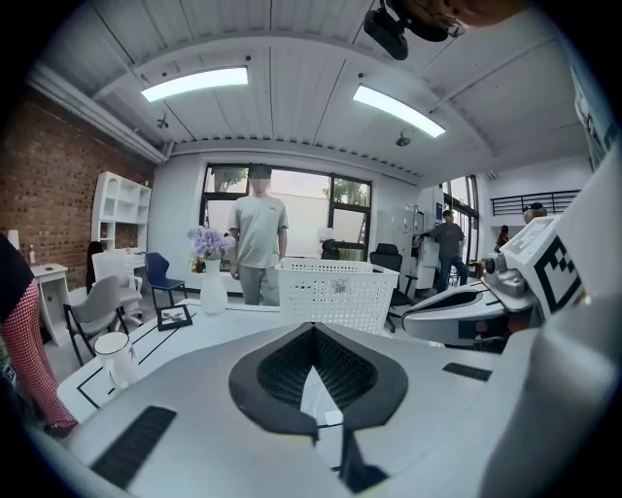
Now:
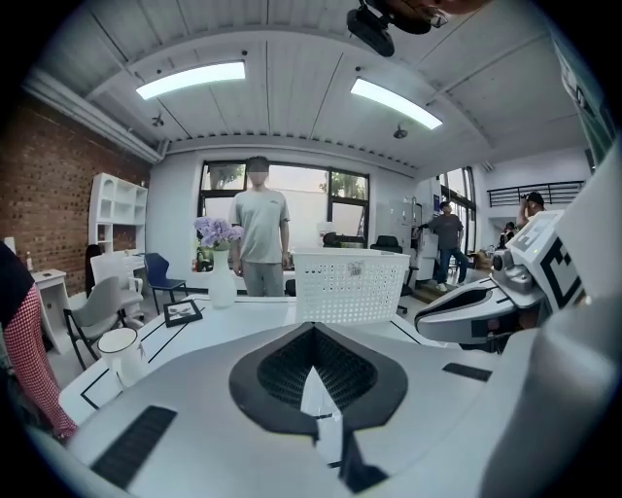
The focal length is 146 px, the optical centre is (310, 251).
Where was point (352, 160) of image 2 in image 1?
[354, 167]
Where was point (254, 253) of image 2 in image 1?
[250, 258]
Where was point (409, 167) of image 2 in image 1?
[412, 175]
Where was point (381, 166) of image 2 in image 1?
[384, 173]
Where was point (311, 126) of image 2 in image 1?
[314, 132]
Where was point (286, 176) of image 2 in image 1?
[288, 181]
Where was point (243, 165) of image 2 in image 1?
[246, 169]
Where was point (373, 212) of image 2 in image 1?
[374, 219]
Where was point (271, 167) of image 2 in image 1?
[274, 172]
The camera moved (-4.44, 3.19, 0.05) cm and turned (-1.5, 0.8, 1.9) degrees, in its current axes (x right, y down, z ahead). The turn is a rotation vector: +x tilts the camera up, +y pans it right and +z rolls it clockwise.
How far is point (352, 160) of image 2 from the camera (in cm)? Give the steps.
In image 1: (354, 167)
Lens distortion: too large to triangulate
Depth ≈ 268.5 cm
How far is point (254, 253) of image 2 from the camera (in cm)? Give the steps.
In image 1: (250, 258)
Lens distortion: small
With the camera's turn undone = (250, 258) rotated by (1.5, -0.8, -1.9) degrees = (248, 256)
Shift in x = 248 - 254 = -6 px, too small to triangulate
Depth ≈ 116.7 cm
